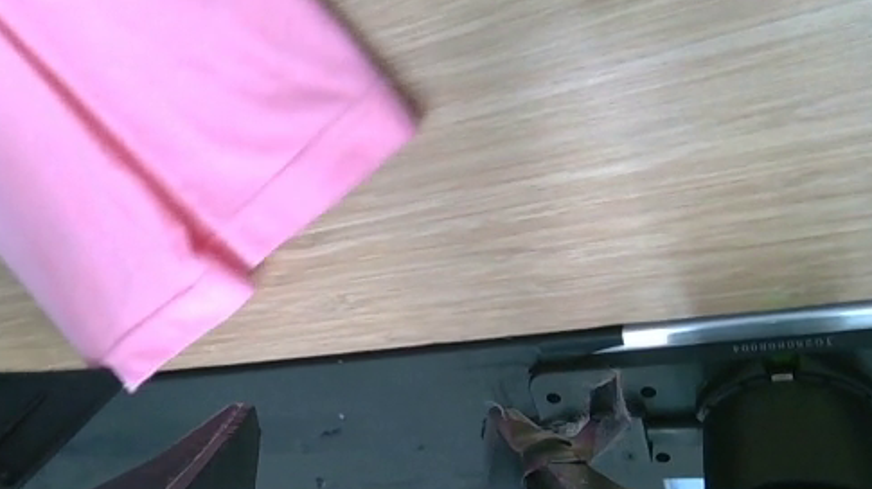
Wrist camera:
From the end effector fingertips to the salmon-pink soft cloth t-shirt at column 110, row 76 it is 21.3 centimeters.
